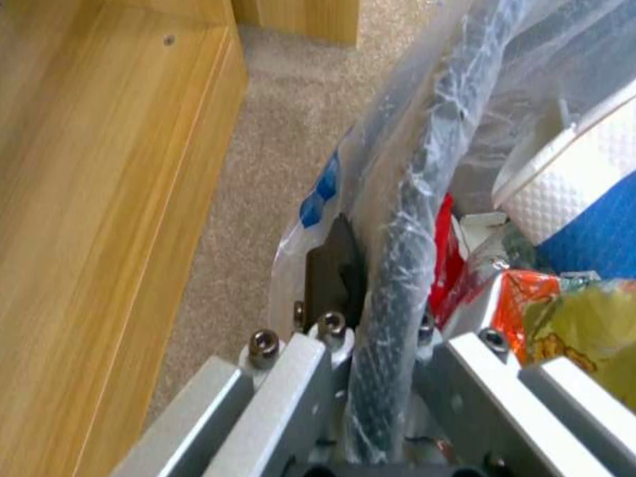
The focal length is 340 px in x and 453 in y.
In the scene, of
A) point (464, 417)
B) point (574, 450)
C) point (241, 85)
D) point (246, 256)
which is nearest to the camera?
point (574, 450)

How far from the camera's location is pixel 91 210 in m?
0.35

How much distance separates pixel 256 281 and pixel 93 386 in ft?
0.59

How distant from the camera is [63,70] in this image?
415 mm

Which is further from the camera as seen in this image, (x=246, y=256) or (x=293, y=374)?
(x=246, y=256)

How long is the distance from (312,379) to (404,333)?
26mm

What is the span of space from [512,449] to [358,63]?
0.51 m

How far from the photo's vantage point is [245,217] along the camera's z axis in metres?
0.45

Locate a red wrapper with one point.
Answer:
(443, 252)

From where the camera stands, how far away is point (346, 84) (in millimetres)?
513

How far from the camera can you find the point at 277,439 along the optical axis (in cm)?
6.9

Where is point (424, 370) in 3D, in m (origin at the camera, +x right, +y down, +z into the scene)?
(0.031, 0.029, 0.099)

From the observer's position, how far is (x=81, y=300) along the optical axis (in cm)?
32.1

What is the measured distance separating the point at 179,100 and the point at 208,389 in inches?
14.86

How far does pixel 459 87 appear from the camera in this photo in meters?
0.09

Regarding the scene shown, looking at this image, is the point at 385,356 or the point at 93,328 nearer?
the point at 385,356

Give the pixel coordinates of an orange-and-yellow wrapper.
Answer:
[579,311]

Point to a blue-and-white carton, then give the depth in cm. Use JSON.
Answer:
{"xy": [600, 200], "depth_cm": 12.8}

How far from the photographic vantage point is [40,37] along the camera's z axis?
1.428ft

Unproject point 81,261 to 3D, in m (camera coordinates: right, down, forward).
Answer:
(-0.233, 0.017, 0.333)
